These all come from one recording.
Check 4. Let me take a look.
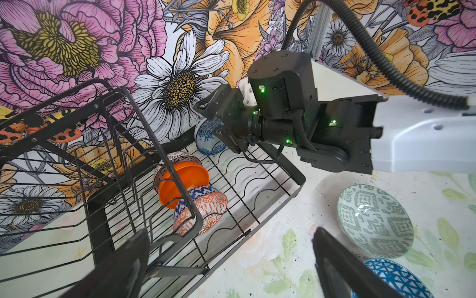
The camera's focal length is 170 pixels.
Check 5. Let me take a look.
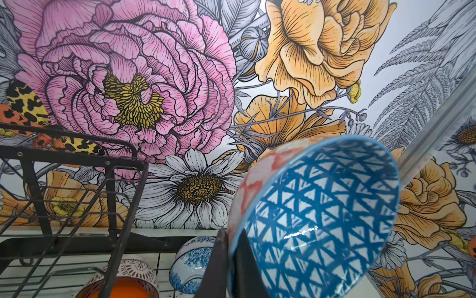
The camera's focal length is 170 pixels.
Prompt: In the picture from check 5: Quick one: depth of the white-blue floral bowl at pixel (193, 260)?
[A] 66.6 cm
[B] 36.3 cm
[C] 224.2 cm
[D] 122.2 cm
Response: [B] 36.3 cm

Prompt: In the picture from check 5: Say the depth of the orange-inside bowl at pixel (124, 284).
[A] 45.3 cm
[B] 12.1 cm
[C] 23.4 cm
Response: [C] 23.4 cm

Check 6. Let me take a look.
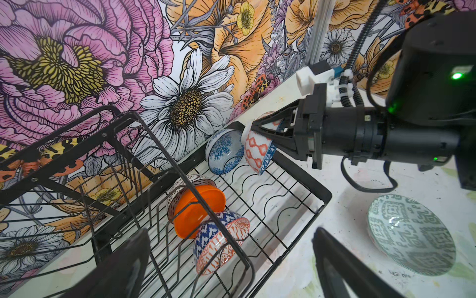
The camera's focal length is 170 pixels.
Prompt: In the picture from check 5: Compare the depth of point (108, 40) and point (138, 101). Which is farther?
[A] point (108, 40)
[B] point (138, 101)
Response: [B] point (138, 101)

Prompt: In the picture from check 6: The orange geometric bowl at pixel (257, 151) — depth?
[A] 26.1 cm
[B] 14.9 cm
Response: [A] 26.1 cm

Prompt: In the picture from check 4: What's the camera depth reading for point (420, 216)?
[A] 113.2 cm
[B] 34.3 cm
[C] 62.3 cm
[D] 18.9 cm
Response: [B] 34.3 cm

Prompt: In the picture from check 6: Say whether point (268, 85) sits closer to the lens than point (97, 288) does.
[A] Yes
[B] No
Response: [B] No

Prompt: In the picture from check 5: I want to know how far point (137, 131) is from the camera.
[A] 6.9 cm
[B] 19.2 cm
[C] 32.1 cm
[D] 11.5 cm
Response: [C] 32.1 cm

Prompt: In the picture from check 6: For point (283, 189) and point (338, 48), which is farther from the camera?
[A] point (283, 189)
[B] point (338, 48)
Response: [B] point (338, 48)

